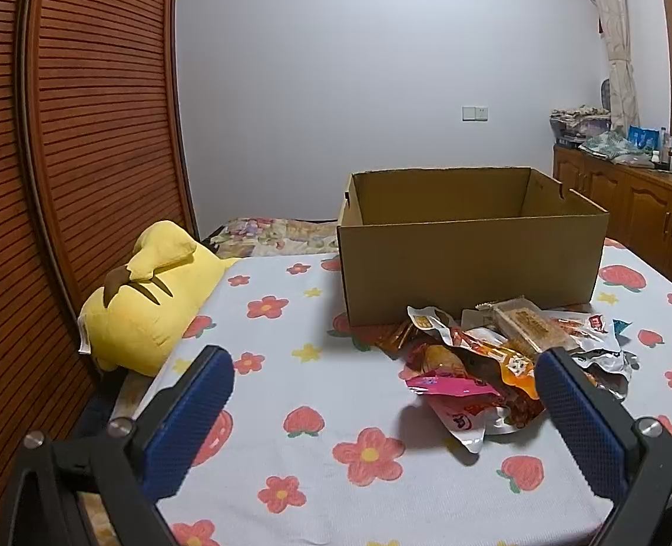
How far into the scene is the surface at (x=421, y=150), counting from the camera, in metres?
about 2.13 meters
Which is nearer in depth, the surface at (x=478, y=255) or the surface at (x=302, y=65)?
the surface at (x=478, y=255)
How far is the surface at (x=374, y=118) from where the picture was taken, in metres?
about 2.05 meters
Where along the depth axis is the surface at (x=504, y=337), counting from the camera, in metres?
about 0.32 meters
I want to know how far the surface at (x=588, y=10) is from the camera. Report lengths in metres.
about 1.53 meters
